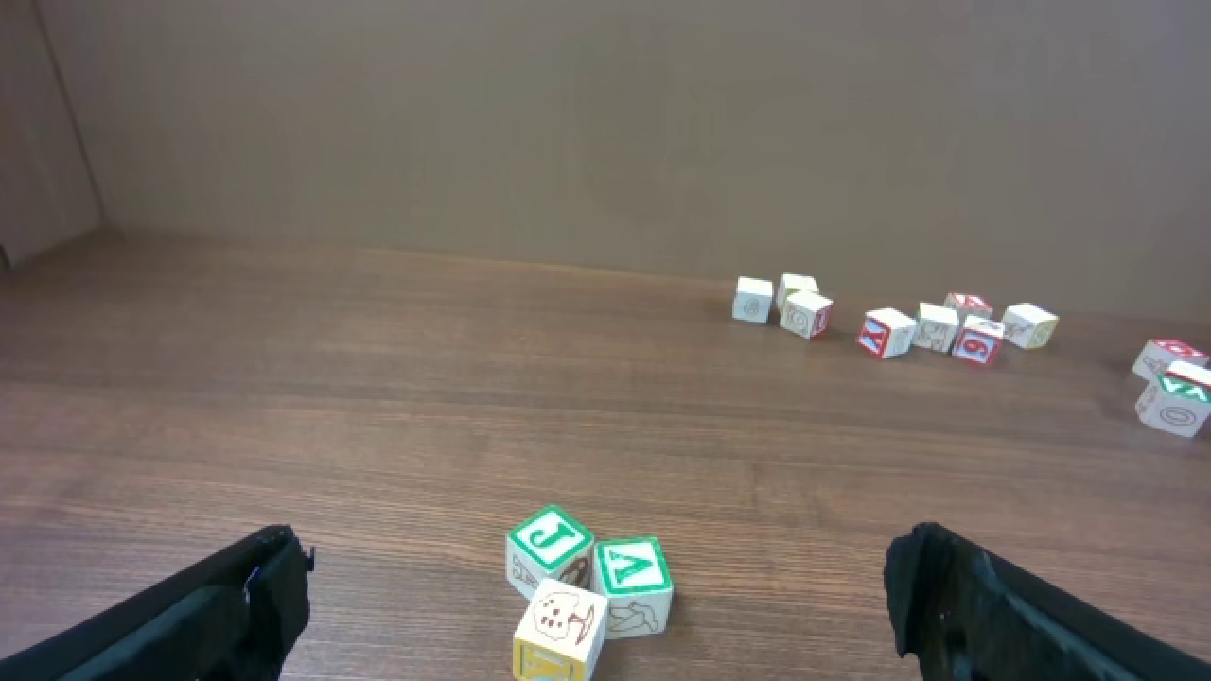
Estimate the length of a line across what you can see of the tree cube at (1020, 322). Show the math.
True size ≈ 4.3 cm
Opposite edges: (1003, 314), (1048, 337)
Size in the image = √((1048 - 1003)² + (337 - 314)²) = 51 px
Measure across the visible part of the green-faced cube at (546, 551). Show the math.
True size ≈ 4.0 cm
Opposite edges: (507, 559), (592, 542)
Size in the image = √((592 - 507)² + (559 - 542)²) = 87 px
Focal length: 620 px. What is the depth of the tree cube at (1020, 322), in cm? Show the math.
Depth = focal length × true size / size in the image = 620 × 4.3 / 51 = 52.3 cm
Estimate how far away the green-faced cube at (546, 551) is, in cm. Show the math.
Depth = focal length × true size / size in the image = 620 × 4.0 / 87 = 28.5 cm
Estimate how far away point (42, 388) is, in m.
0.386
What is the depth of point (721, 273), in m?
0.626
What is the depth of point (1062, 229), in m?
0.580
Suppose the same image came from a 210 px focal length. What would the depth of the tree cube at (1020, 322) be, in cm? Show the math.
Depth = focal length × true size / size in the image = 210 × 4.3 / 51 = 17.7 cm
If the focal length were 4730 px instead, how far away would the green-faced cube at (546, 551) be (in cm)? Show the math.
Depth = focal length × true size / size in the image = 4730 × 4.0 / 87 = 217.5 cm
